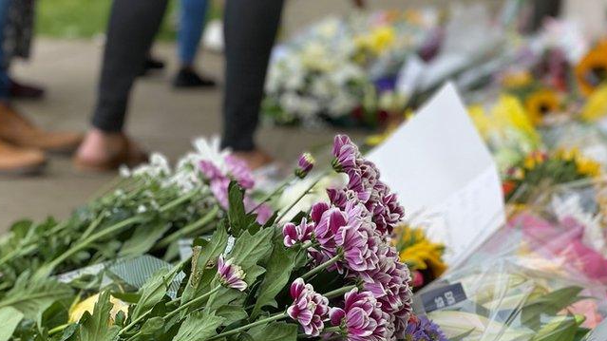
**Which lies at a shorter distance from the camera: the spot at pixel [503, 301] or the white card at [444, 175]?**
The spot at pixel [503, 301].

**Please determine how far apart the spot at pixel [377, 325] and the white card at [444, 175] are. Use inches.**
17 inches.

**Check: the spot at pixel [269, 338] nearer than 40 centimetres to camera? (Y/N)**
N.

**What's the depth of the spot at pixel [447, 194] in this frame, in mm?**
1468 millimetres.

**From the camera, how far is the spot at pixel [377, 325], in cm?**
105 centimetres.

